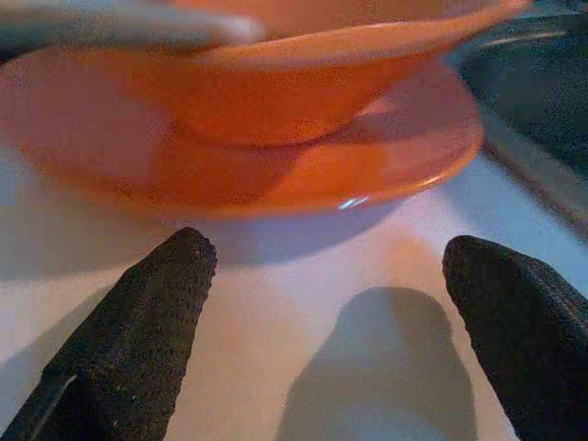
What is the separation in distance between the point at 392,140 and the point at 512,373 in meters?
0.10

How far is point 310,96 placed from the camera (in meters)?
0.10

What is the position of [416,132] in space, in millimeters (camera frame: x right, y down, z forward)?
(52, -37, 157)

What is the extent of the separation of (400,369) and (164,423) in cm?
5.7

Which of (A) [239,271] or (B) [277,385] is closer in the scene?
(B) [277,385]

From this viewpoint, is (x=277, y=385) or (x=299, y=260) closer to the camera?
(x=277, y=385)

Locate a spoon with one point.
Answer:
(119, 24)

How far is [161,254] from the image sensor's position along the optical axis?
82mm

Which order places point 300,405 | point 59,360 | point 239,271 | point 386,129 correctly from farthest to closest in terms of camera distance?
1. point 386,129
2. point 239,271
3. point 300,405
4. point 59,360

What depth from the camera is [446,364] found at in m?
0.10

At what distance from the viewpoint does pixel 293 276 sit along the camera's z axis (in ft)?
0.38

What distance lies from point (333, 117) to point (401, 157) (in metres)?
0.03

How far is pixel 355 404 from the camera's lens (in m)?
0.09

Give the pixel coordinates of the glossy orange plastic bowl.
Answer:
[302, 64]

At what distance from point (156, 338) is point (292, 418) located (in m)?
0.04

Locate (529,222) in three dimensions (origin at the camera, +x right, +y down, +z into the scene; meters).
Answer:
(0.086, 0.001, 0.133)

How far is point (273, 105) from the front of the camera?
10.7 cm

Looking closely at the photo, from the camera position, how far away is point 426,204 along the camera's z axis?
0.455ft

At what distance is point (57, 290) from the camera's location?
0.11 m
